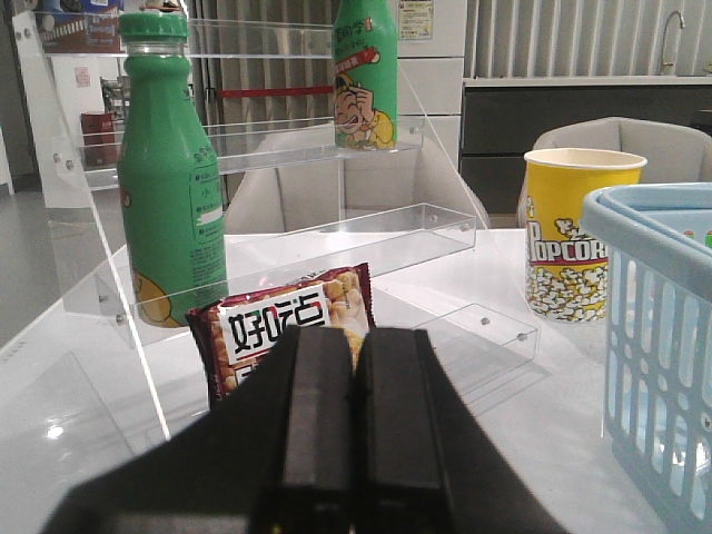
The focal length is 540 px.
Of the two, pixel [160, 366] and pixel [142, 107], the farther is pixel [160, 366].
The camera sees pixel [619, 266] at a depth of 36 cm.
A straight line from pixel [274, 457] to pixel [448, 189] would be 99 cm long.
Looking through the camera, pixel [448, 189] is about 103 cm away.
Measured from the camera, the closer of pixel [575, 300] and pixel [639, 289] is pixel [639, 289].
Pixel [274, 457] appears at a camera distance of 7 cm.
